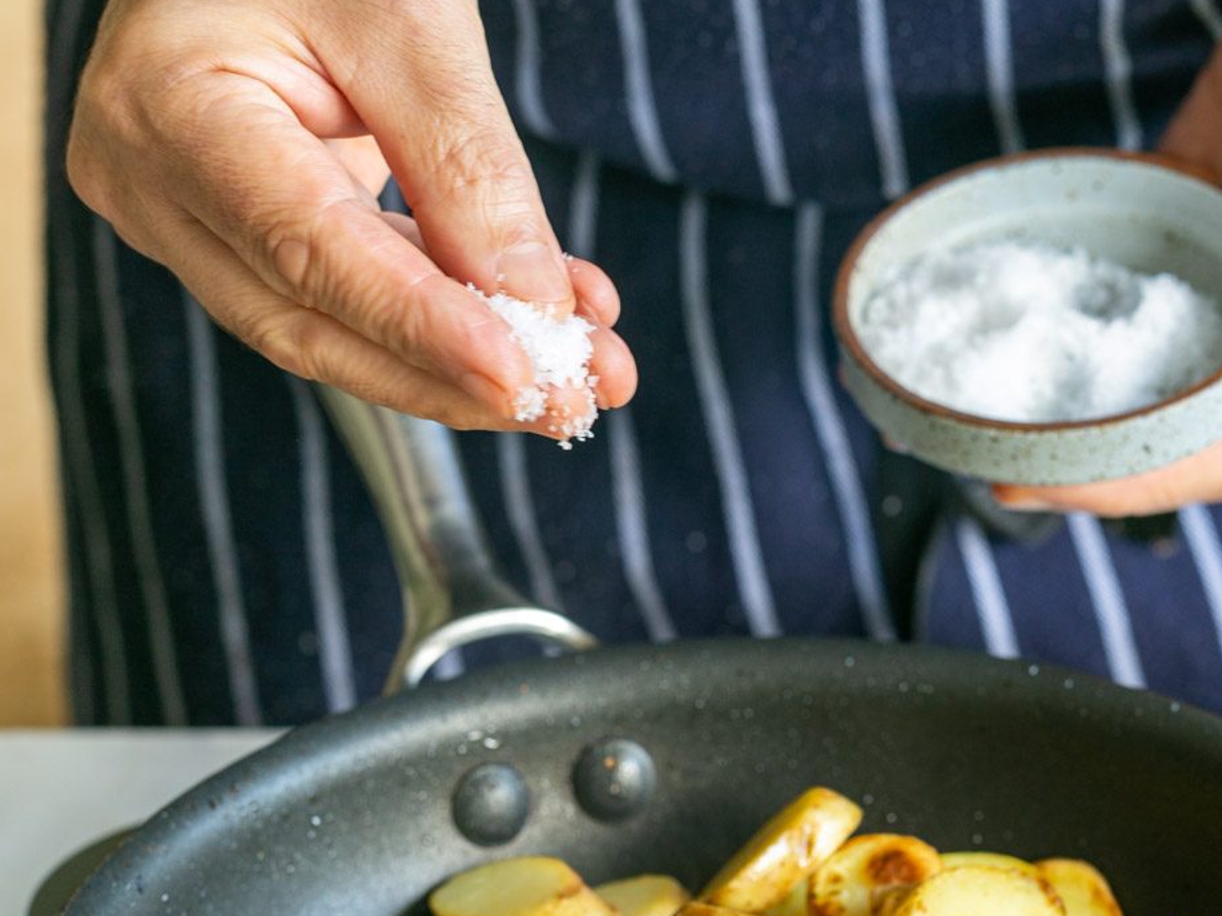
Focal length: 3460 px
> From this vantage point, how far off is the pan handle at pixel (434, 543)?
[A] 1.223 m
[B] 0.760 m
B
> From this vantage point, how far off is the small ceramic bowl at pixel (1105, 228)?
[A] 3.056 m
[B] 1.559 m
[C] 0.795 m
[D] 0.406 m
C
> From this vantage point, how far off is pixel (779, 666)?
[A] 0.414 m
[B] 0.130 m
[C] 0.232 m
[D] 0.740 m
D
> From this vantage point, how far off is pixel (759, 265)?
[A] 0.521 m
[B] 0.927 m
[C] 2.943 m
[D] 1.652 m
B
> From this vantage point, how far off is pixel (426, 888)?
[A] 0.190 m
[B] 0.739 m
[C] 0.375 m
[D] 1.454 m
B
